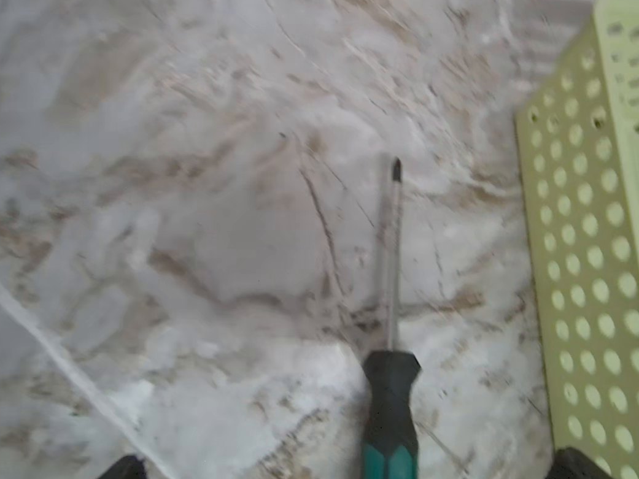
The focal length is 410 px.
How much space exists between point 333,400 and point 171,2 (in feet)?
0.76

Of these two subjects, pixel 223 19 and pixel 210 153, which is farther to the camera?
pixel 223 19

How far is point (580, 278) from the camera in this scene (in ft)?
0.62

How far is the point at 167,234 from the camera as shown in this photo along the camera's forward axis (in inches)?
8.61

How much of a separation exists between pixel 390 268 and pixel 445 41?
0.15 meters

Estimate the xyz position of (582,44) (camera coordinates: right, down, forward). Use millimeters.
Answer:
(127, -88, 190)

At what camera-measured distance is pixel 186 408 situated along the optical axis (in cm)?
20.1

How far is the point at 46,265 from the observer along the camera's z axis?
0.685 feet

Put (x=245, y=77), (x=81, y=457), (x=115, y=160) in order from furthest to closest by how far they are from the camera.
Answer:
(x=245, y=77), (x=115, y=160), (x=81, y=457)

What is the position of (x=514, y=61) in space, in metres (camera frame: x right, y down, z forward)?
(0.133, -0.112, 0.270)

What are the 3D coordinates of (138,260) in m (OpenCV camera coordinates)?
(-0.090, 0.010, 0.214)

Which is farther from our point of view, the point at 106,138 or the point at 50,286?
the point at 106,138

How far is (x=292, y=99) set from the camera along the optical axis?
24.5 cm

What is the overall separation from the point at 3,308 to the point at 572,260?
10.66 inches

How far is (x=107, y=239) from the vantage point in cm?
21.5

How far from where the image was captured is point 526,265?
0.23 meters

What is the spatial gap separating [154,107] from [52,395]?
0.14 m

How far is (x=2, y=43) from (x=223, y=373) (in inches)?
7.98

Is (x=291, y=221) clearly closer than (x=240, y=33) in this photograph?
Yes

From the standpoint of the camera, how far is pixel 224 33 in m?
0.25

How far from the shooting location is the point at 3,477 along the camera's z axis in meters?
0.18

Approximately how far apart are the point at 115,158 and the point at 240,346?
0.11 m

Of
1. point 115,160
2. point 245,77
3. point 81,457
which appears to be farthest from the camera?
point 245,77
